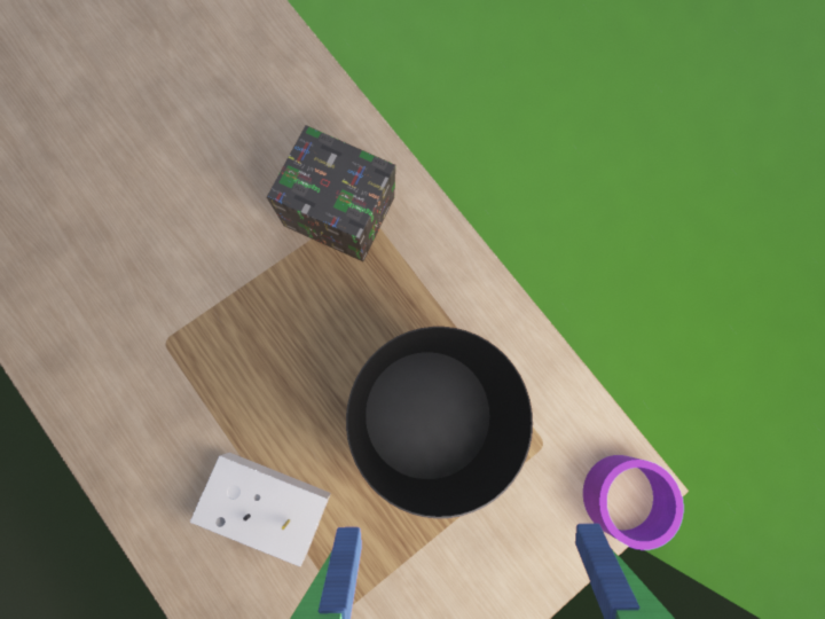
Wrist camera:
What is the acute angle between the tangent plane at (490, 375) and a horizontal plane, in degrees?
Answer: 84°
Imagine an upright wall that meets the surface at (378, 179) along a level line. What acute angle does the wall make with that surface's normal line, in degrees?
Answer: 0°
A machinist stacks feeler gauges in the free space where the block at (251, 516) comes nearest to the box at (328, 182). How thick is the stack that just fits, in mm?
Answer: 264mm
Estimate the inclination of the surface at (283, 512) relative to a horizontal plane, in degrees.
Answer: 1°
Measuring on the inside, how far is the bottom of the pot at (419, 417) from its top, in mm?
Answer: 136mm
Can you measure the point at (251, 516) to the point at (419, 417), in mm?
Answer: 207mm
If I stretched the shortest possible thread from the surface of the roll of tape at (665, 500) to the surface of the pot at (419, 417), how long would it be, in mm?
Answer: 119mm
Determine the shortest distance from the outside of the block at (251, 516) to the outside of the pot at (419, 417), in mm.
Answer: 63mm
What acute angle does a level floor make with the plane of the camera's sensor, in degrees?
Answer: 10°
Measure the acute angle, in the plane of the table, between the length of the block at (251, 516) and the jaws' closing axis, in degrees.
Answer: 22°
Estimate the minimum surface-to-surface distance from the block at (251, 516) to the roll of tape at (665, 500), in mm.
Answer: 291mm
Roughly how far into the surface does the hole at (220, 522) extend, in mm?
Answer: 14mm
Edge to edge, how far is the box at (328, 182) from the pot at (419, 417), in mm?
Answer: 117mm
